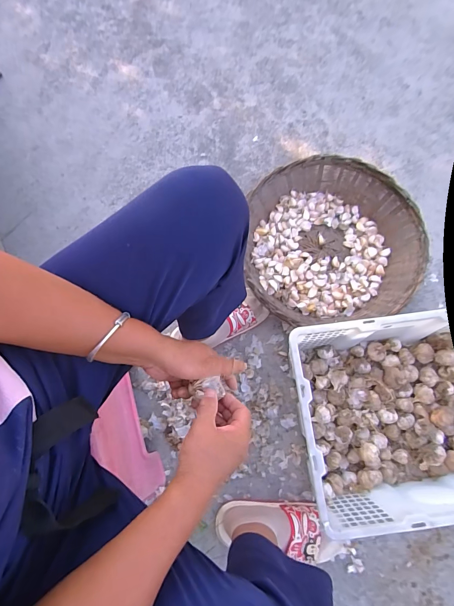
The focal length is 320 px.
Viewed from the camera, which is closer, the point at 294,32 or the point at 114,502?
the point at 114,502

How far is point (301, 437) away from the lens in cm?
71.3

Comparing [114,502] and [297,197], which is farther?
[297,197]

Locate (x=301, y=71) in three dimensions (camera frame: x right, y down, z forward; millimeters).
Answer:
(243, -754, 1044)

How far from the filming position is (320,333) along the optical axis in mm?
644

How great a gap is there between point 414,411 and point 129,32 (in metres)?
1.408

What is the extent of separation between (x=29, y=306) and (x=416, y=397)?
0.759 m

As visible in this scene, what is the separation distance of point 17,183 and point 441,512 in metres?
1.229

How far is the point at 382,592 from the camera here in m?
0.632

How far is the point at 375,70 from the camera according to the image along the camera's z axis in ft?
3.499

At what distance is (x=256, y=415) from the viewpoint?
71.6 cm

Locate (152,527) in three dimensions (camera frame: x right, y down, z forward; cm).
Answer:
(-6.8, 20.6, 29.4)

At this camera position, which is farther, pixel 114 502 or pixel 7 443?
pixel 114 502

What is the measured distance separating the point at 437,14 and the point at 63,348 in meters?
1.616

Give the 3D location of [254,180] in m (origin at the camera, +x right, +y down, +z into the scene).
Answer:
(0.080, -0.350, 0.916)

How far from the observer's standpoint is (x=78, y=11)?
1099 mm

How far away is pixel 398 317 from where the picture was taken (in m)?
0.624

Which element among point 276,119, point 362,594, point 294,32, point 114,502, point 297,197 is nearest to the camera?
point 114,502

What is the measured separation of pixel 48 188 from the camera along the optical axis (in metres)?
0.902

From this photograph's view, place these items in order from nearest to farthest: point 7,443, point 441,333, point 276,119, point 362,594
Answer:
point 7,443 < point 362,594 < point 441,333 < point 276,119

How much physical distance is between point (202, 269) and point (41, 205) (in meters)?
0.726

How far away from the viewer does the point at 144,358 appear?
14.64 inches

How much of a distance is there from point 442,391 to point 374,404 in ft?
0.509
